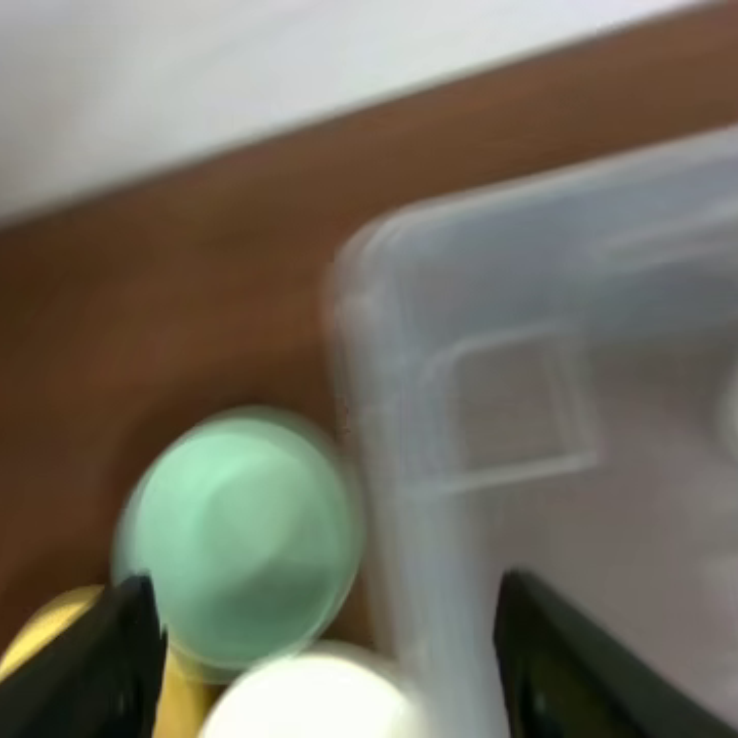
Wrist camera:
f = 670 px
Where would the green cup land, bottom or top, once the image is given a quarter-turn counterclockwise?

bottom

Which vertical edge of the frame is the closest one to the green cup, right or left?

left

